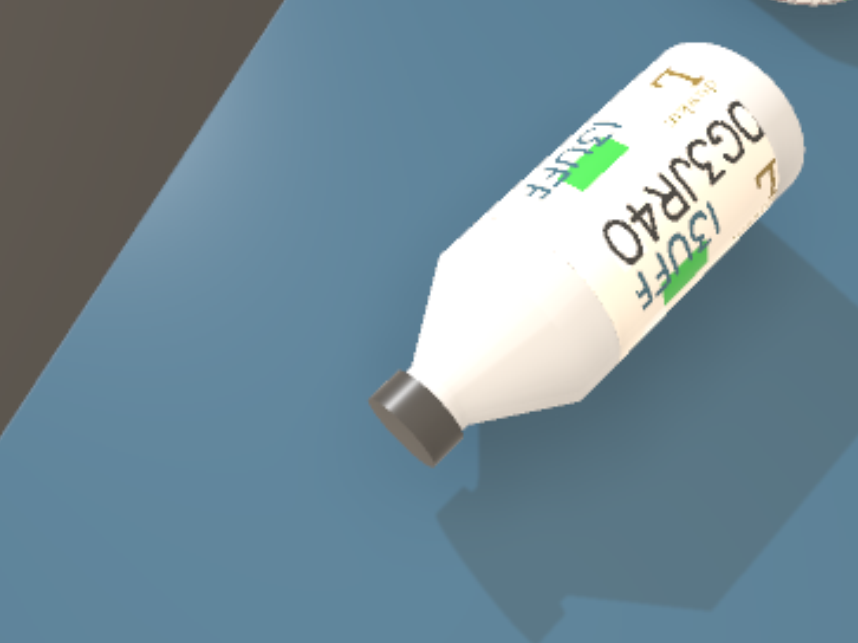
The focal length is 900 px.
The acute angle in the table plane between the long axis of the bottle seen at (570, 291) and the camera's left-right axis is 45°.
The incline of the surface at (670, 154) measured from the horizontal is 6°.
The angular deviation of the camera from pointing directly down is 23°.
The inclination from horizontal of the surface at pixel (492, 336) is 33°.
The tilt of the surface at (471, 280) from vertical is 50°.
